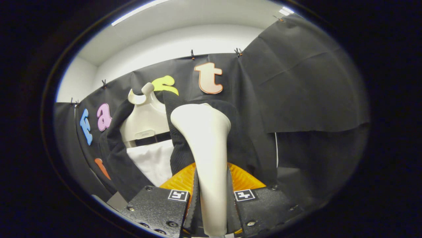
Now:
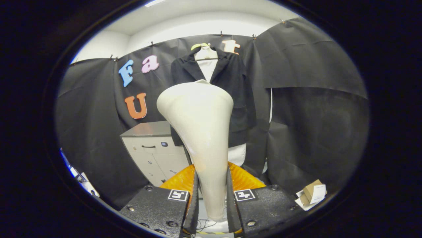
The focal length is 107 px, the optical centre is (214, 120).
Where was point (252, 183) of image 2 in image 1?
on the gripper
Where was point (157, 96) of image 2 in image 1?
hidden
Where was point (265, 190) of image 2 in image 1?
on the gripper
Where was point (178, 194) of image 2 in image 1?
on the gripper
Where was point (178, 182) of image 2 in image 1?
on the gripper
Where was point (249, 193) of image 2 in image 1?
on the gripper
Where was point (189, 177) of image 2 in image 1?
on the gripper
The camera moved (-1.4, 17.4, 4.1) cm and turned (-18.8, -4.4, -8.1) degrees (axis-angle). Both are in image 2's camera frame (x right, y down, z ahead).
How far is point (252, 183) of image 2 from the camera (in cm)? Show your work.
Match in image 1: it moves with the camera, so can't triangulate
Estimated depth ≈ 8.0 cm
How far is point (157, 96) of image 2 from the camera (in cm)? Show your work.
Match in image 1: hidden, so can't triangulate
Estimated depth ≈ 98.5 cm
